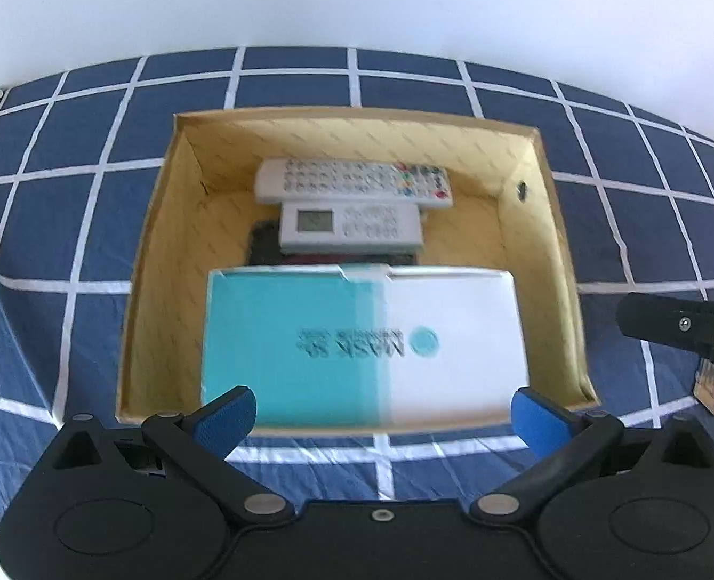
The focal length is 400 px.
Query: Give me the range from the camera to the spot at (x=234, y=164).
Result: approximately 34.9cm
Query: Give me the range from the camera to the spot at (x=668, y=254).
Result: approximately 40.8cm
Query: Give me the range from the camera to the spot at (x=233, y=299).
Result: approximately 23.6cm
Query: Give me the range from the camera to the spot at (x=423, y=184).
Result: approximately 35.0cm
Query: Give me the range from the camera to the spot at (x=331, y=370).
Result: approximately 22.9cm
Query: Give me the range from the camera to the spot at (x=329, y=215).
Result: approximately 33.0cm
